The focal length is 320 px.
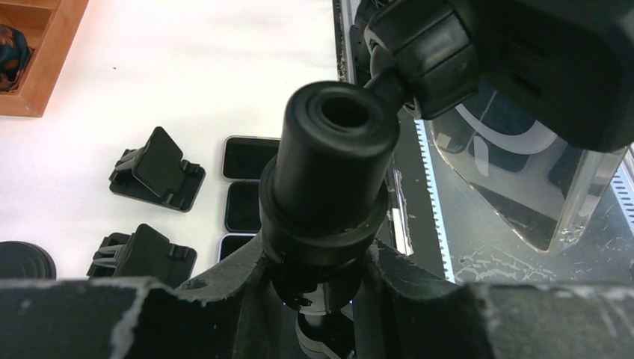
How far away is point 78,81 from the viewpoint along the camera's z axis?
1.672 feet

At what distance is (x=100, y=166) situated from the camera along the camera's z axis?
457 mm

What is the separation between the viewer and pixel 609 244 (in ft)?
1.684

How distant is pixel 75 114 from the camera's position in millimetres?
486

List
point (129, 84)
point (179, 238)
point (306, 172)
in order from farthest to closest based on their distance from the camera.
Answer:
point (129, 84), point (179, 238), point (306, 172)

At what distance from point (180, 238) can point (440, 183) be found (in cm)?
39.9

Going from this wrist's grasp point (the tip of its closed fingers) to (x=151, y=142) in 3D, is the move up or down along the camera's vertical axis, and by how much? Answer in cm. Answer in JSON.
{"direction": "up", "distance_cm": 6.3}

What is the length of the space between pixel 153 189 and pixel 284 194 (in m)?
0.374

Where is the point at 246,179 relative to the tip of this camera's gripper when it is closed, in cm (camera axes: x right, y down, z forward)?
(-10.8, -2.1, 32.2)

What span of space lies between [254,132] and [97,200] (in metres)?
0.237

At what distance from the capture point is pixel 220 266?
0.088 meters

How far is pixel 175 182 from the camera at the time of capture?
1.426ft

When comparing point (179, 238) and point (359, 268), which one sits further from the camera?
point (179, 238)

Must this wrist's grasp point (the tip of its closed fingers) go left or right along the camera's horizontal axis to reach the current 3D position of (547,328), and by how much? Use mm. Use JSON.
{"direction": "right", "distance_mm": 24}

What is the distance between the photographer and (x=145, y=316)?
0.112 feet

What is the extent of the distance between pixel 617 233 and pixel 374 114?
0.660m

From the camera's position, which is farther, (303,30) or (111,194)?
(303,30)

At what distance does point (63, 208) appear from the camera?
426 millimetres

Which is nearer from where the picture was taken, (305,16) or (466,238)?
(466,238)

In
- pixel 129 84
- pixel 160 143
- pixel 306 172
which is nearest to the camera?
pixel 306 172

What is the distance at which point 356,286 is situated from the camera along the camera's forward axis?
0.332ft

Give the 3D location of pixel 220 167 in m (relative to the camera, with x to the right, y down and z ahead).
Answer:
(-0.152, -0.019, 0.481)

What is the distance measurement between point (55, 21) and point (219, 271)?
24.83 inches

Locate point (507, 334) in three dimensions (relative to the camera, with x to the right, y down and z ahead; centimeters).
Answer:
(1.8, 1.5, 3.1)

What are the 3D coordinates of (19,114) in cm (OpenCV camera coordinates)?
(-44.1, -9.6, 46.7)

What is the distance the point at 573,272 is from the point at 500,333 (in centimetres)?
59.5

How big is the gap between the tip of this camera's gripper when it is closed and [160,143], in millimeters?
315
